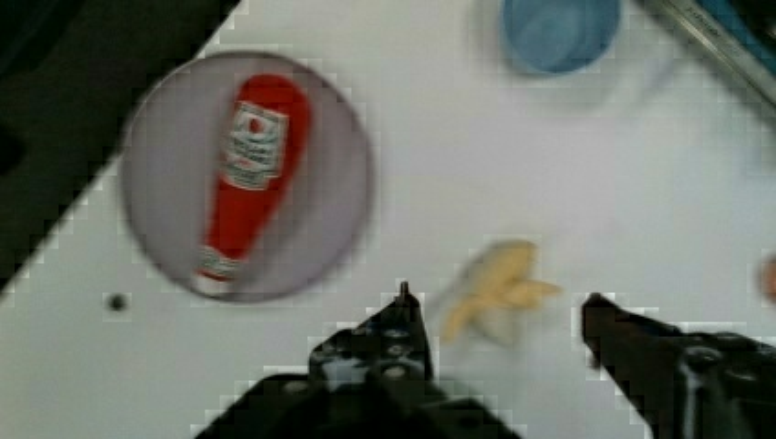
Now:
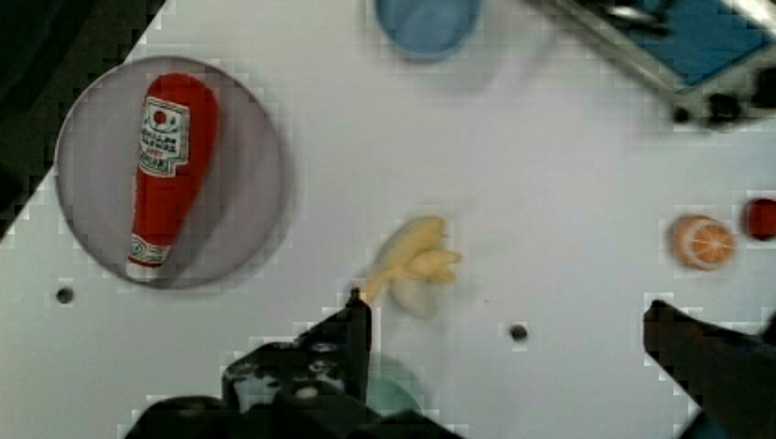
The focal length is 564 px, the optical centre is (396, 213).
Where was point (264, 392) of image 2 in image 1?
on the gripper
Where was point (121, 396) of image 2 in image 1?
out of view
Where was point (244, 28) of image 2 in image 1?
out of view
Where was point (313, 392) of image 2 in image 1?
on the gripper
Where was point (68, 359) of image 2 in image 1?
out of view
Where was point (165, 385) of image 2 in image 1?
out of view
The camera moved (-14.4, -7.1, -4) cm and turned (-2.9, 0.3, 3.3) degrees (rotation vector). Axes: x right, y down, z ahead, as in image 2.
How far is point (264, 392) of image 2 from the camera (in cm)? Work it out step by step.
Same point in image 1: it moves with the camera, so can't triangulate
Depth by eye ≈ 10.2 cm
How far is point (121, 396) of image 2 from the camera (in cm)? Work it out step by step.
Same point in image 1: out of view, so can't triangulate
Depth by eye ≈ 52.7 cm
